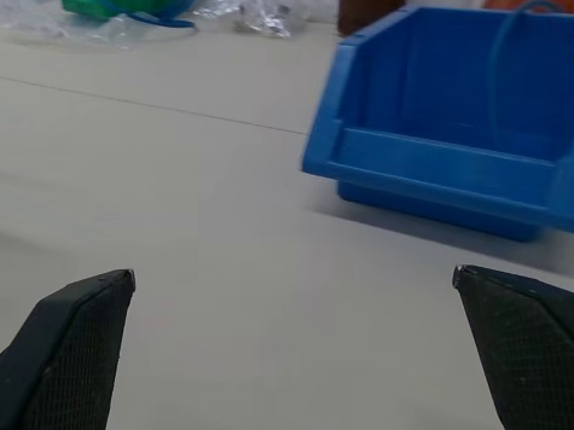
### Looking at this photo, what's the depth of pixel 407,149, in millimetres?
227 millimetres

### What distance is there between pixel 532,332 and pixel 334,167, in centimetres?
16 centimetres

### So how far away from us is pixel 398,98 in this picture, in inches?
13 inches

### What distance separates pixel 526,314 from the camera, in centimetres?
8 centimetres

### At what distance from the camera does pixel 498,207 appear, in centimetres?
21 centimetres

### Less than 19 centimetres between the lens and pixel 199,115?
no

